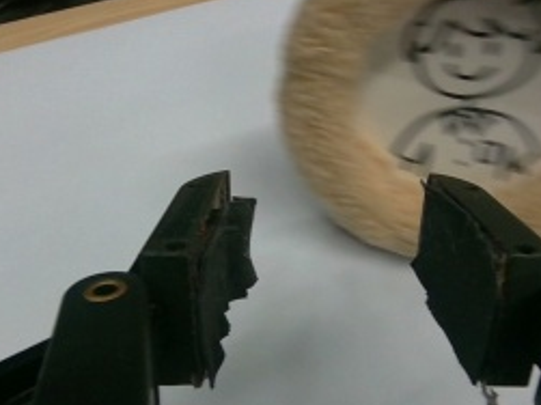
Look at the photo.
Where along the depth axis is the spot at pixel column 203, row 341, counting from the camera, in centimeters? 8 centimeters.
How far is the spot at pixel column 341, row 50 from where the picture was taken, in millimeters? 156 millimeters.
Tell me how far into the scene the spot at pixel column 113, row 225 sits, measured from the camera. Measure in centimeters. 21 centimeters.
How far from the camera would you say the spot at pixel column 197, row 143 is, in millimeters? 242 millimeters.
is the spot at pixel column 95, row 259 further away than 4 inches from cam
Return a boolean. True
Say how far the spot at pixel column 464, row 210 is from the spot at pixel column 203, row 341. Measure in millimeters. 53 millimeters.
